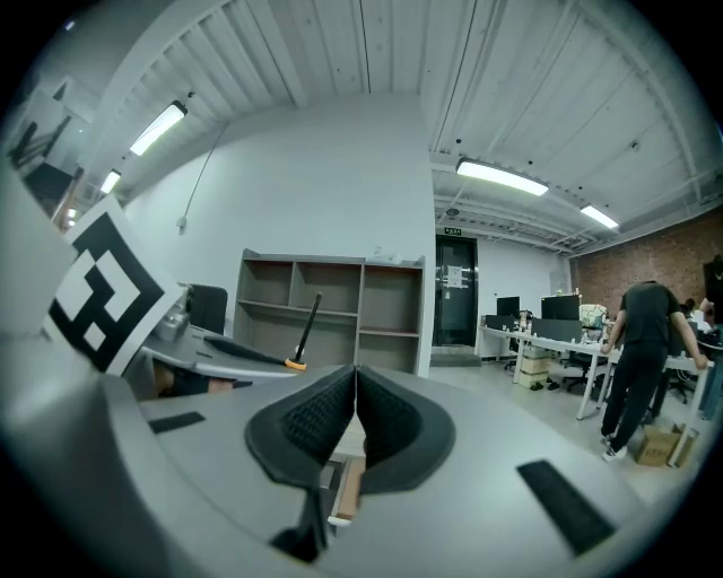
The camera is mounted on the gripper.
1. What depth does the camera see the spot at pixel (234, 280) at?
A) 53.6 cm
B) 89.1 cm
B
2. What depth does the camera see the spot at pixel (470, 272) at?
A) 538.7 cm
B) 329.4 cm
B
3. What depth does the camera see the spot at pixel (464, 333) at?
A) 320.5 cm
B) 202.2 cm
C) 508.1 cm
A
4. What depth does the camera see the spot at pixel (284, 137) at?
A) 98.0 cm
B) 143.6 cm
A
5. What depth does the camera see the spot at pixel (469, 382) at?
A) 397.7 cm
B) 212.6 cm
B
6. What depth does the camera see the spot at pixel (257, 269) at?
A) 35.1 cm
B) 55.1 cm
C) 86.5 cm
C
